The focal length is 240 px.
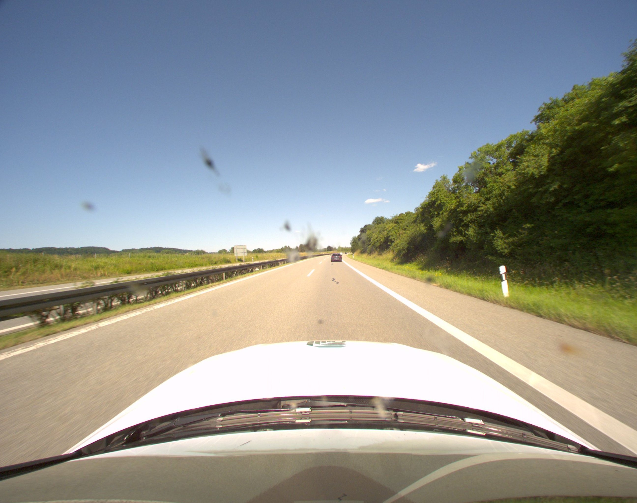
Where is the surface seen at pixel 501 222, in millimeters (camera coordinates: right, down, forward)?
(9634, -1465, 12885)

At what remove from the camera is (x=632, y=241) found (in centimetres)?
745

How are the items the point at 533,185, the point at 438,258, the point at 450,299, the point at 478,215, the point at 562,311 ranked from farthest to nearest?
the point at 438,258, the point at 478,215, the point at 533,185, the point at 450,299, the point at 562,311

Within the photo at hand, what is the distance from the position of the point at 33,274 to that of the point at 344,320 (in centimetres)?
2715

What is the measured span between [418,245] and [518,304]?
749 inches

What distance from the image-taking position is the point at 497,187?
43.0 feet

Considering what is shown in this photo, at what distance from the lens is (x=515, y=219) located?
12.0 meters

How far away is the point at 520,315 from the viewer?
549cm

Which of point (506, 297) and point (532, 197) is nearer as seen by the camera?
point (506, 297)

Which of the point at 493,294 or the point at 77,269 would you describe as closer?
the point at 493,294

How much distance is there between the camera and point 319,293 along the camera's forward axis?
29.1 feet

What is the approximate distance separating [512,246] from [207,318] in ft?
42.2

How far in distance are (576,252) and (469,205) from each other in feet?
18.5

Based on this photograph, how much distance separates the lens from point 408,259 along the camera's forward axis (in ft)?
87.4

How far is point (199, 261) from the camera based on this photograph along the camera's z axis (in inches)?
1679

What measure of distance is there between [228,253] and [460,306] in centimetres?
6933

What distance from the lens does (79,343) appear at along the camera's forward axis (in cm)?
411

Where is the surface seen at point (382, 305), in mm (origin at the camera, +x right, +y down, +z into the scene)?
(1682, 1559, 6745)

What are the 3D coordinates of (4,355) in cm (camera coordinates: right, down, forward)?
(-489, 160, 365)

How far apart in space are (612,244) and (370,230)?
69.7m

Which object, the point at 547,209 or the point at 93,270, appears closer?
the point at 547,209

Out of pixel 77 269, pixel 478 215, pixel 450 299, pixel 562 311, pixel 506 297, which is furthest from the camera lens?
pixel 77 269

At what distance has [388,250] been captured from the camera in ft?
130
